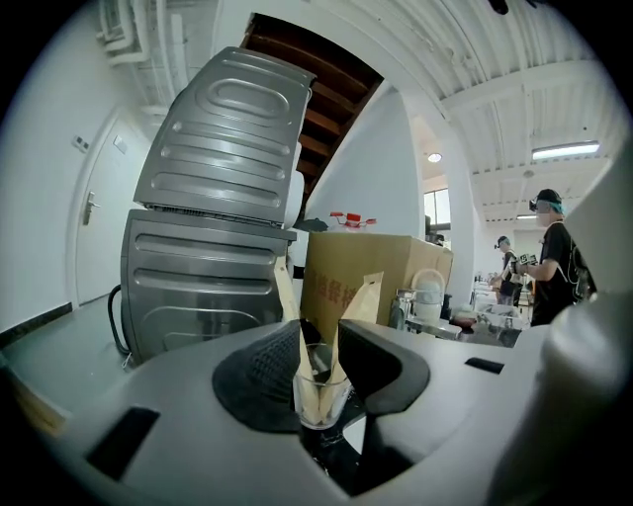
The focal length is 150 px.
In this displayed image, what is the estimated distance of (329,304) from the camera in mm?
587

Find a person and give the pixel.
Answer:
(549, 260)

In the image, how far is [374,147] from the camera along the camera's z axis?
1196mm

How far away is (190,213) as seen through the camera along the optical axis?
0.332 meters

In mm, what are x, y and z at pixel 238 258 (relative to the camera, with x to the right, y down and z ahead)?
(-230, 26, 400)

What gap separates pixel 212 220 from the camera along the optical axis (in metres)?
0.359

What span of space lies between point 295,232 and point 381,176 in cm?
103.2

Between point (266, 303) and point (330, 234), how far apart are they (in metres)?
0.375

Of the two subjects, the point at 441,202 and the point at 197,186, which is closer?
the point at 197,186

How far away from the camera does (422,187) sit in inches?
35.23

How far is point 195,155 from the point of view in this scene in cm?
31.8

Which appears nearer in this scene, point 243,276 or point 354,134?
point 243,276

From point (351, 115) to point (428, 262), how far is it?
5.470 feet

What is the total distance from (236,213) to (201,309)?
29.8 centimetres

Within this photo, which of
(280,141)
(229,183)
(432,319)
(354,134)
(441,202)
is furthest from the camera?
(441,202)

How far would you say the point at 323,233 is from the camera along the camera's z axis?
683 mm

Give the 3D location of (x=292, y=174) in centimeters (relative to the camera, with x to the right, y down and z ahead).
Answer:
(-9.2, -26.4, 48.8)

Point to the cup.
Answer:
(321,397)

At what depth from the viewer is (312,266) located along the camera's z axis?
0.751 m
